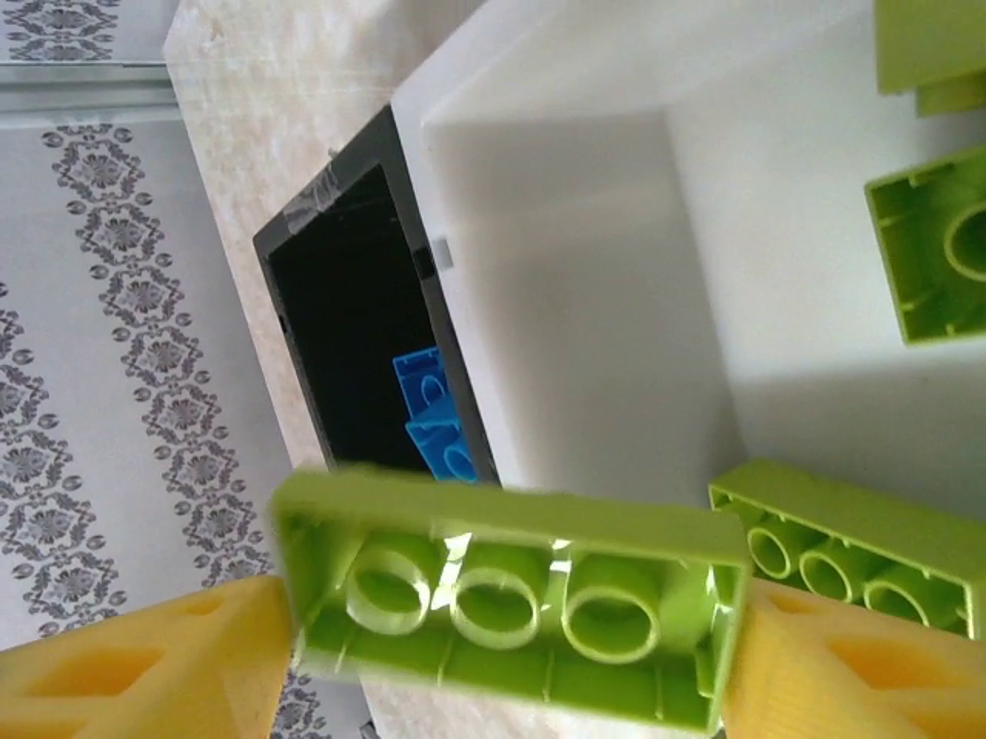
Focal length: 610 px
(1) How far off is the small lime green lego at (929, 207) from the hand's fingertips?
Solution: 4.1 inches, roughly.
